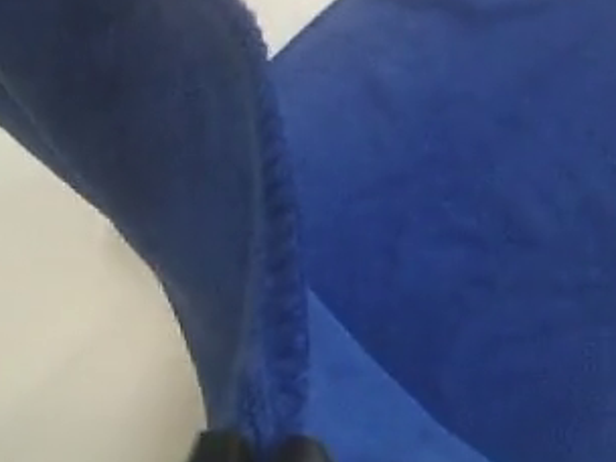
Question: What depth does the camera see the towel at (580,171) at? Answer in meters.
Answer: Estimated at 0.468 m.

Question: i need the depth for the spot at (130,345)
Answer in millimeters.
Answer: The camera is 471 mm from the spot at (130,345).

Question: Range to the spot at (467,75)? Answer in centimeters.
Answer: Maybe 50.2 cm.

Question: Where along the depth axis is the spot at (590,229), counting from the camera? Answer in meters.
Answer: I'd say 0.454 m.

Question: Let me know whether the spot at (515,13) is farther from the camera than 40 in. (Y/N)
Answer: N

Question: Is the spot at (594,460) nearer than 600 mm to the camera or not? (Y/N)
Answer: Y

